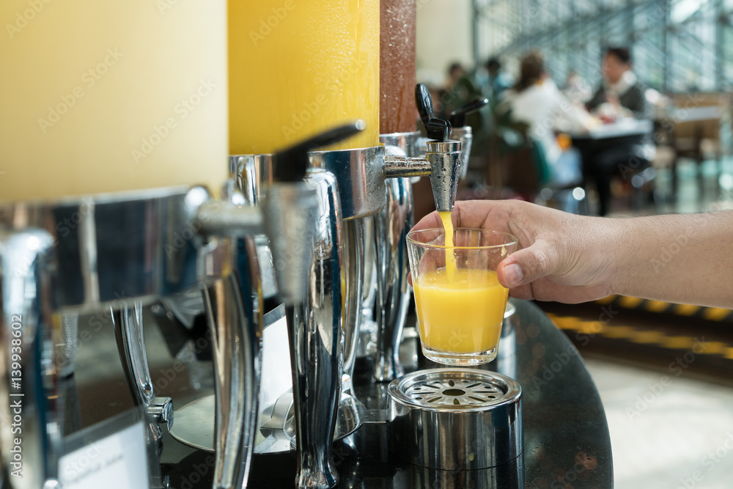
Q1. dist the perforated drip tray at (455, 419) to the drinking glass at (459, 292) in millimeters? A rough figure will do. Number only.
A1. 95

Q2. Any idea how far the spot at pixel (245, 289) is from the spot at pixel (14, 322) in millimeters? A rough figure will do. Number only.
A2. 130

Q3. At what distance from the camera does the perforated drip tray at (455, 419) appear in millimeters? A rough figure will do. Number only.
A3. 760

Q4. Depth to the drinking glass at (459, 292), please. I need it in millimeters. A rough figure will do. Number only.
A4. 783

